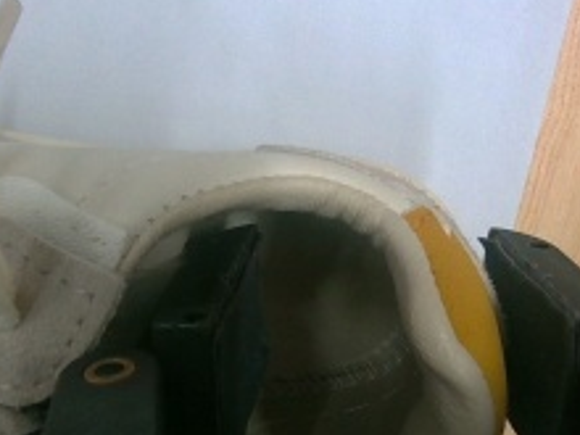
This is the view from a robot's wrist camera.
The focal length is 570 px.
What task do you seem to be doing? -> Grasping a shoe by its heel, perhaps to move it
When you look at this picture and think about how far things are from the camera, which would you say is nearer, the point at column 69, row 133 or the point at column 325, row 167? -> The point at column 325, row 167.
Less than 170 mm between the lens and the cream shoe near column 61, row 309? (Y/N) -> Y.
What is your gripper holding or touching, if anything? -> The heel of a cream shoe
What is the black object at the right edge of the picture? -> It looks like one of your own gripper's fingers.
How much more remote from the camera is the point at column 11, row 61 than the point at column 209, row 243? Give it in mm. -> 38 mm.
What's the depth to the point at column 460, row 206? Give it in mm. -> 136 mm.
